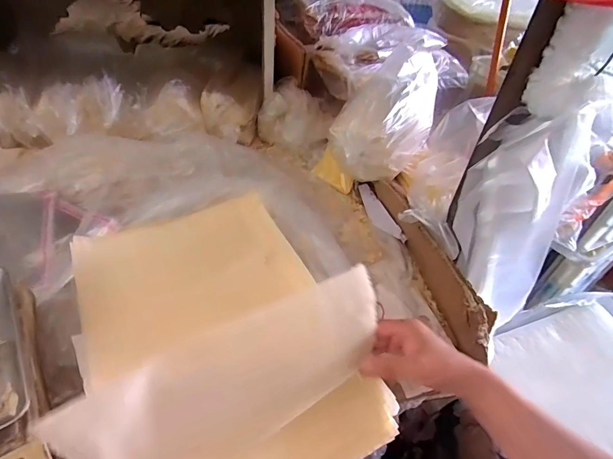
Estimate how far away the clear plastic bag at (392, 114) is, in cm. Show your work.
Opposite edges: (442, 44), (337, 160)
Physical size: about 31.7 cm
Size in pixels = sqrt((442 - 337)^2 + (160 - 44)^2) = 156 px
Focal length: about 360 px
Distance from the camera = focal length * physical size / size in pixels = 360 * 31.7 / 156 = 73.2 cm
